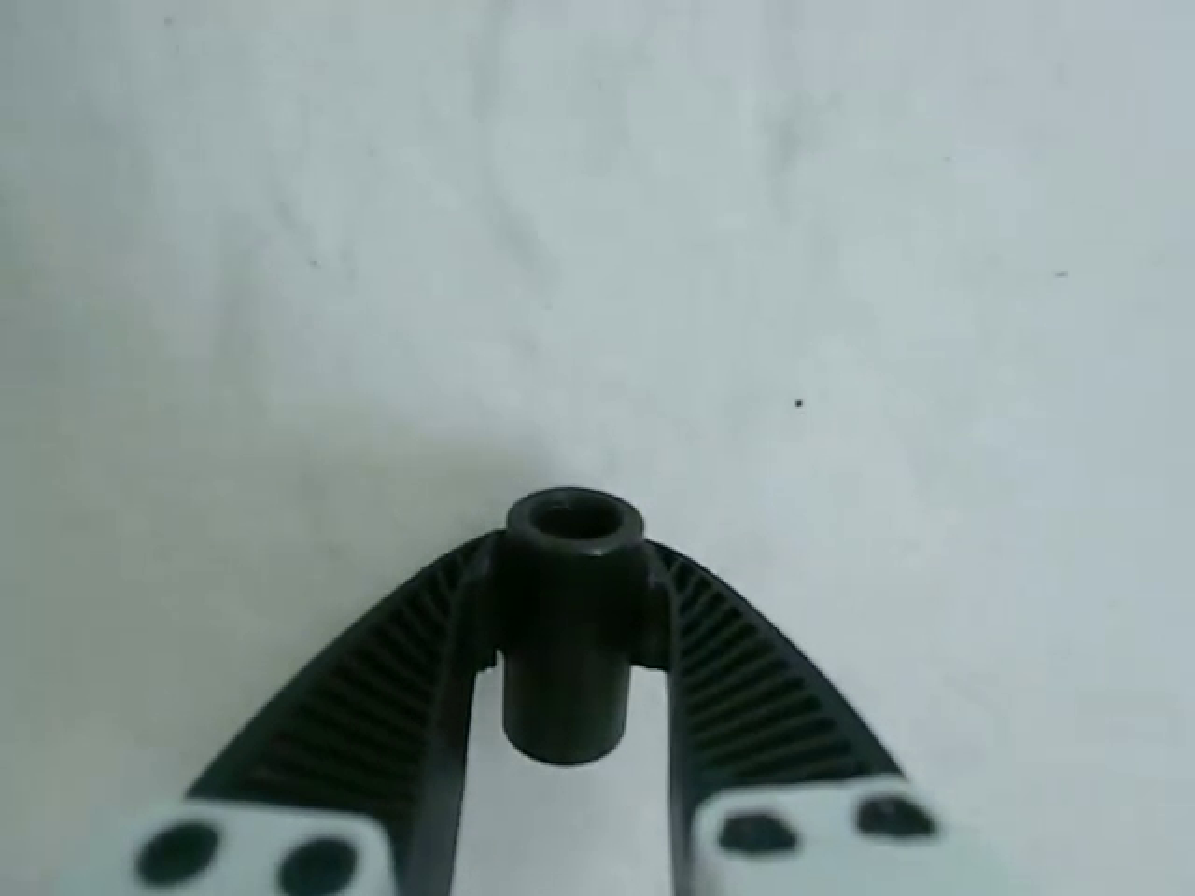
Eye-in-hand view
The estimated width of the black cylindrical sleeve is 0.8 in.
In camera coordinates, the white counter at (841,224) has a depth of 6.1 in.
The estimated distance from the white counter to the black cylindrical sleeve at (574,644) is 3.5 in.
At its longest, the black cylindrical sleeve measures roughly 1.6 in.
